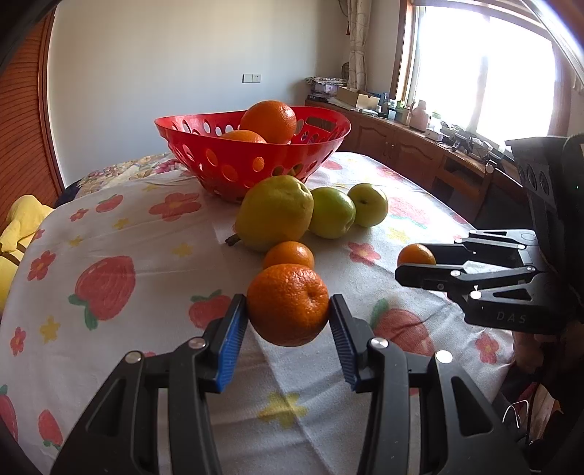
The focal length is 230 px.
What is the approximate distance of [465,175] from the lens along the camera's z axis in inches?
38.08

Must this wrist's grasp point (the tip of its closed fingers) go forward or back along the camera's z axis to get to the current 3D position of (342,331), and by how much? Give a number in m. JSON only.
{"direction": "back", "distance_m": 0.042}

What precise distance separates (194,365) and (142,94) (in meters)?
2.096

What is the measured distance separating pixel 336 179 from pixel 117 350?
35.4 centimetres

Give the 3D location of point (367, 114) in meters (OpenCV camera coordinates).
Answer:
(0.588, -0.963, 1.421)

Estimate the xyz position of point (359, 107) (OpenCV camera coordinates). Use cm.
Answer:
(55.0, -105.9, 147.3)

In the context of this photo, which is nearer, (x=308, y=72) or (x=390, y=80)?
(x=390, y=80)

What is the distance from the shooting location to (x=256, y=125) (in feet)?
0.889

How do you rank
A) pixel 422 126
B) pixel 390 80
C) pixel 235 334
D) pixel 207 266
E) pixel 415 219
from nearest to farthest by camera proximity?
1. pixel 235 334
2. pixel 207 266
3. pixel 415 219
4. pixel 422 126
5. pixel 390 80

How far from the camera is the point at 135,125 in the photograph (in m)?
1.381

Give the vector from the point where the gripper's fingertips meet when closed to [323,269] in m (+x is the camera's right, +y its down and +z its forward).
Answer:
(0.029, -0.012, 0.062)

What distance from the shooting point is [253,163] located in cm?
18.5

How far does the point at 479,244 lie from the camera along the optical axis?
139mm

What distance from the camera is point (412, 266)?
14.4 centimetres

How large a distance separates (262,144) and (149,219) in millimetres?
163

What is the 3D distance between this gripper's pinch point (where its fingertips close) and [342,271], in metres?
0.078

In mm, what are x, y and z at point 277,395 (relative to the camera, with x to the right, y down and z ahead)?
(-7, 90, 109)

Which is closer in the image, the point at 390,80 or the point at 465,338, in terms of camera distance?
the point at 465,338

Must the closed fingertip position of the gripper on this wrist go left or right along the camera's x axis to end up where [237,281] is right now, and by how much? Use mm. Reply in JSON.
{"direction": "left", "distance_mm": 42}

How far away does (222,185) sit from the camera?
0.729 ft

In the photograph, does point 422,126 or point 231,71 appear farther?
point 231,71

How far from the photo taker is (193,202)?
258mm

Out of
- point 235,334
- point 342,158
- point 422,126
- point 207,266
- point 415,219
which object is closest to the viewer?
point 235,334

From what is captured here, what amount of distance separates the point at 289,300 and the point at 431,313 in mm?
142

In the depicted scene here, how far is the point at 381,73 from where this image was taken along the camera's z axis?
4.764 ft

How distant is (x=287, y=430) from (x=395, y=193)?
13.67 inches
